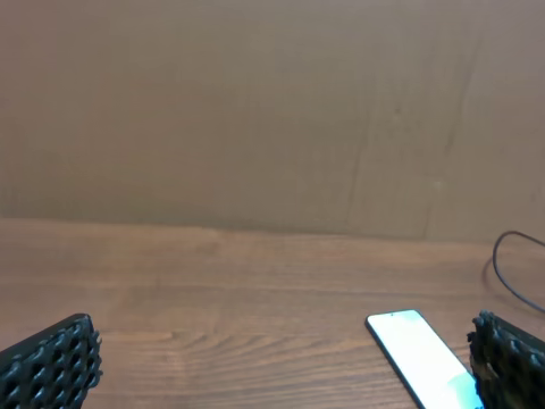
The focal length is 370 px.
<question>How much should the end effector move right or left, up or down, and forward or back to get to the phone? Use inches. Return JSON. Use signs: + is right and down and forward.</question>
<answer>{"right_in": 6.6, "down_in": 10.2, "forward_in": 7.8}</answer>
